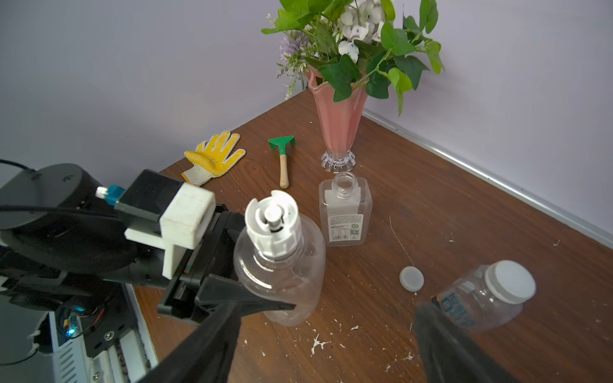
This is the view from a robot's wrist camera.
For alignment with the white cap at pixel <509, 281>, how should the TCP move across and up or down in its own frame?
In the gripper's frame, pointing the fingers straight at the white cap at pixel <509, 281> calls for a shift of 21.4 cm to the right and 10.3 cm down.

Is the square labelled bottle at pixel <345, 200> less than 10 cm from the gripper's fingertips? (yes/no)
No.

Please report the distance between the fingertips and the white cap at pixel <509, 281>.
The white cap at pixel <509, 281> is 26.3 cm away.

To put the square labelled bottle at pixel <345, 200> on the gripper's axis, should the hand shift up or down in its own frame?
To aim directly at the square labelled bottle at pixel <345, 200>, the end effector must shift, in its own frame, down.

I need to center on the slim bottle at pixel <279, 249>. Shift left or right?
My answer: left.

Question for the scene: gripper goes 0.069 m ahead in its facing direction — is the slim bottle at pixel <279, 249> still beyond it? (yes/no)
No.

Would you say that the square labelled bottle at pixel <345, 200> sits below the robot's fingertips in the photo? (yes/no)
No.

